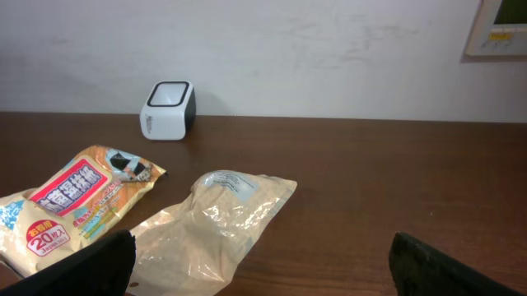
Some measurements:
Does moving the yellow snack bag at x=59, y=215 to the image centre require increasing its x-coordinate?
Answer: yes
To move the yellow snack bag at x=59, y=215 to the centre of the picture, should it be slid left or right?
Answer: right
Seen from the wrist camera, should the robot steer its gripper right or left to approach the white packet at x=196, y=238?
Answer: left
